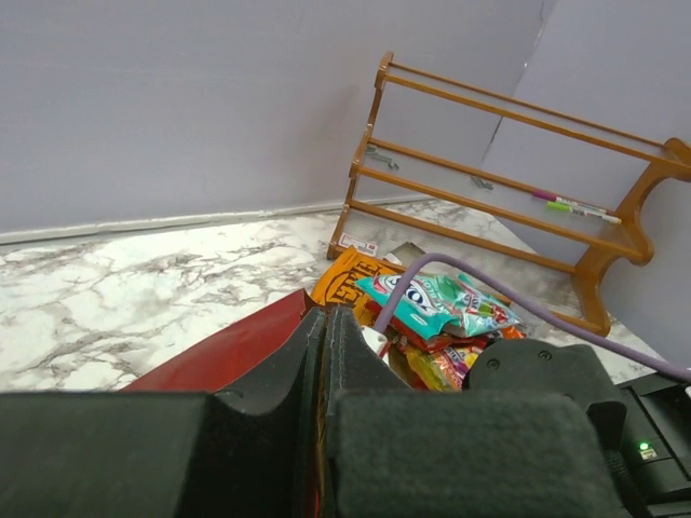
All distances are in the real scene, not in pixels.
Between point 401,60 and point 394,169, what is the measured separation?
0.679 feet

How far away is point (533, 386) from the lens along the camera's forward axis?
0.208 metres

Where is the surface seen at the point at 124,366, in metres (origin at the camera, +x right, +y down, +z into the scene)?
(-0.259, 0.117, 0.484)

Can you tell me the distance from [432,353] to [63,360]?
0.418m

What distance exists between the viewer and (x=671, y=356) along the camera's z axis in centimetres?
74.3

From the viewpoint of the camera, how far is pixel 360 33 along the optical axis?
67.3cm

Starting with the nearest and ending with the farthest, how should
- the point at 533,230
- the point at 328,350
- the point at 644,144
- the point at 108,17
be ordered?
1. the point at 328,350
2. the point at 108,17
3. the point at 644,144
4. the point at 533,230

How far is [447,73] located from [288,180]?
0.369 metres

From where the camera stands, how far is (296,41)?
2.071 ft

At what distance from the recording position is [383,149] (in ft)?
2.479

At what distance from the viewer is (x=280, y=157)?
75.0cm

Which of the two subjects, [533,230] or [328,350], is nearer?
[328,350]

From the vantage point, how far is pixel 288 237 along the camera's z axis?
745 millimetres

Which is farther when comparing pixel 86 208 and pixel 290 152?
pixel 290 152

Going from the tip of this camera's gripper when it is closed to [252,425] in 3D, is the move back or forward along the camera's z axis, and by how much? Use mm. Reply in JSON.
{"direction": "back", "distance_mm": 105}

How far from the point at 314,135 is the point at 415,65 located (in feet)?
0.731

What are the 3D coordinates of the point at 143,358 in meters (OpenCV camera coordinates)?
(-0.244, 0.111, 0.496)

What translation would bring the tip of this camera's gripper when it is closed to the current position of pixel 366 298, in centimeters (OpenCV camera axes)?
(3.1, 2.9, 45.5)

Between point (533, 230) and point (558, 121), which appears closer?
point (558, 121)

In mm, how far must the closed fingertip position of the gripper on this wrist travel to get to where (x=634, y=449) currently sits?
212

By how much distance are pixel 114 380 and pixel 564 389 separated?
0.457 m

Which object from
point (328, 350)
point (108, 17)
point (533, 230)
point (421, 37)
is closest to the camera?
point (328, 350)

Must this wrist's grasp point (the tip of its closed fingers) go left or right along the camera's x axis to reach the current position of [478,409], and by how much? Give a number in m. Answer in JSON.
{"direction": "right", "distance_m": 0.017}

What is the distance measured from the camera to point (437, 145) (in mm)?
924

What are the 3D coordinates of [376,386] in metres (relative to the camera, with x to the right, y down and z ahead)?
(0.005, 0.023, 0.080)

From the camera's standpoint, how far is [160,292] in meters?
0.581

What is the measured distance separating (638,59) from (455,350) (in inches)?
24.90
